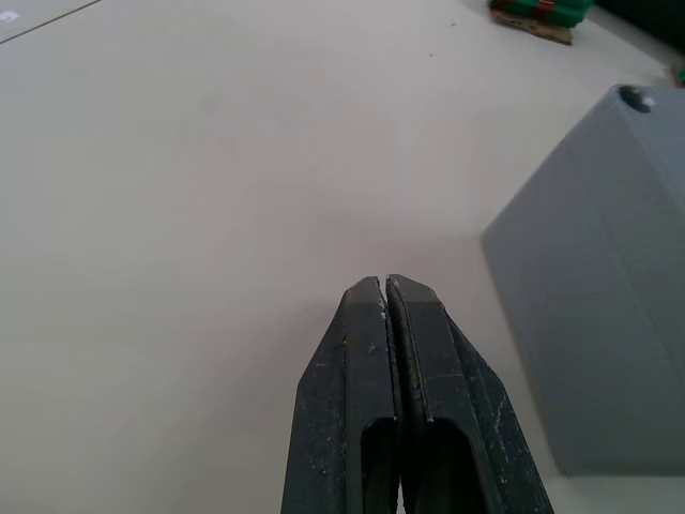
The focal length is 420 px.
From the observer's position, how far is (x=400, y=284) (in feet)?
0.279

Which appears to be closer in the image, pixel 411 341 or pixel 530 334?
pixel 411 341

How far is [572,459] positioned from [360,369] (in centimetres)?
7.2

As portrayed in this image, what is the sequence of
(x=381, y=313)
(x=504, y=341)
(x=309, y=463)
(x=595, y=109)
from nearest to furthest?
(x=309, y=463), (x=381, y=313), (x=595, y=109), (x=504, y=341)

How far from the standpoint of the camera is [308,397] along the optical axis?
0.204 feet

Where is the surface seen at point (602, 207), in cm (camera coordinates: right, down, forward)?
(5.7, -1.1, 9.3)

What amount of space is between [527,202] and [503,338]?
0.039 m

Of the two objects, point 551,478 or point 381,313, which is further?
point 551,478

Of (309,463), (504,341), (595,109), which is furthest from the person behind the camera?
(504,341)

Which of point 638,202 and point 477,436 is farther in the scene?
point 638,202

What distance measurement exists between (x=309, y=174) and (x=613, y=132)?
85 mm

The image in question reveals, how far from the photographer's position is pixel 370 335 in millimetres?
70

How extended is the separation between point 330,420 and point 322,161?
10.0 cm

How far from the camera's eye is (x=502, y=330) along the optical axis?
12.4 centimetres

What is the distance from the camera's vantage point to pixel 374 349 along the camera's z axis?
0.067 m

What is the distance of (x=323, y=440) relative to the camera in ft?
0.186

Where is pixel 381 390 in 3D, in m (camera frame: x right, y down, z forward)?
(0.005, 0.019, 0.061)

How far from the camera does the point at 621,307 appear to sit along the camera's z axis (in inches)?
3.42

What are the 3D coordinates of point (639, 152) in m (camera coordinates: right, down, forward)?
(0.060, -0.021, 0.085)

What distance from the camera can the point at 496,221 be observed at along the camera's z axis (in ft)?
0.419

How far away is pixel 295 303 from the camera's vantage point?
0.114 m
